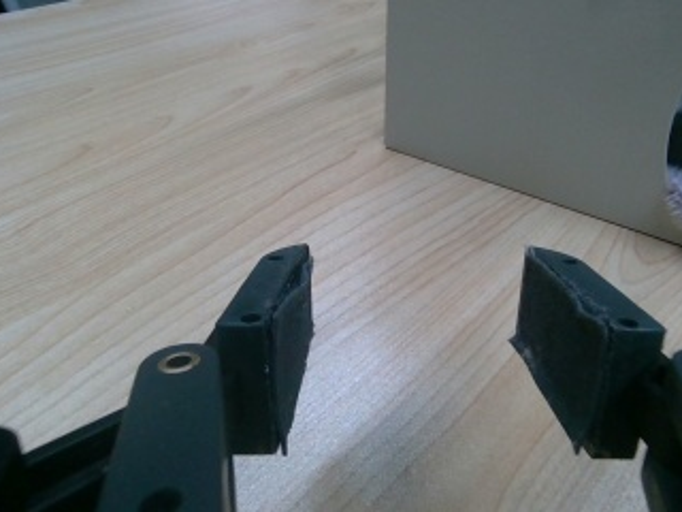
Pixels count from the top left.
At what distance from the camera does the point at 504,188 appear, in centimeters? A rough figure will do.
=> About 20 centimeters
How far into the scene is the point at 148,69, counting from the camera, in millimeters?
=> About 297 millimeters
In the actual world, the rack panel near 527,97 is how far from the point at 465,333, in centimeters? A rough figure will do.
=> About 9 centimeters
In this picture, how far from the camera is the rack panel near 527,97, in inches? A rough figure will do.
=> About 7 inches
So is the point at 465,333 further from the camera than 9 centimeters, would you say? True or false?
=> True
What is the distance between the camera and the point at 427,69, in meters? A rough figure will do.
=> About 0.19 meters
